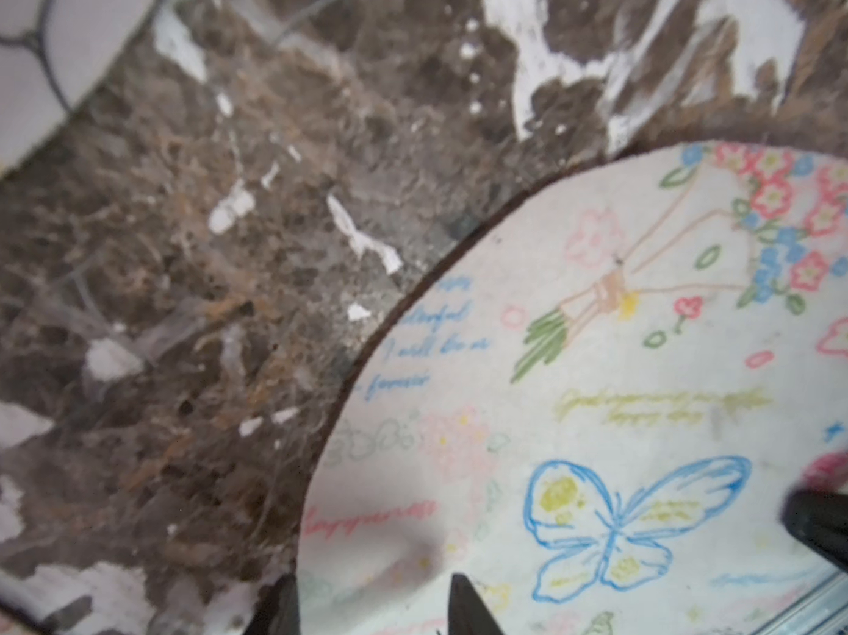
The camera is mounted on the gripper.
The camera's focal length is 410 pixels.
Within 40 millimetres, is the end effector aimed at the butterfly coaster at pixel [623, 410]? Return JSON.
=> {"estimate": false}
How far does the TCP still need to travel forward to reach the level of the butterfly coaster at pixel [623, 410]? [mm] Return JSON.
=> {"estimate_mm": 20}
